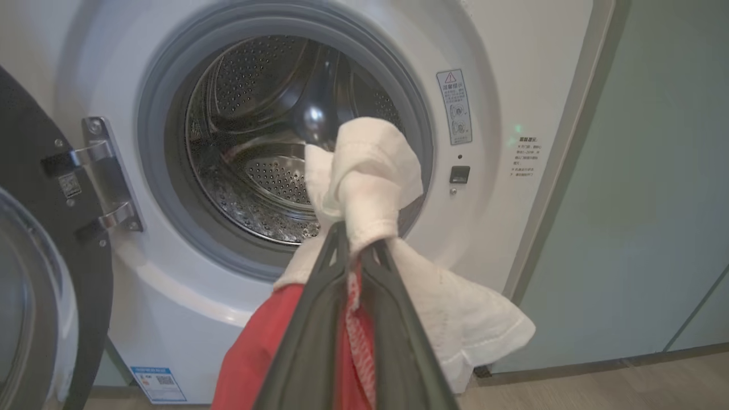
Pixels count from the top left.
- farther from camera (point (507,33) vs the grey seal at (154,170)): grey seal at (154,170)
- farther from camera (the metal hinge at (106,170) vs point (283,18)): metal hinge at (106,170)
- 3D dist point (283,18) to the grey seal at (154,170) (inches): 8.6
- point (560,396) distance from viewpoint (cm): 56.6
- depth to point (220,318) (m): 0.404
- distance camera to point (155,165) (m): 0.309
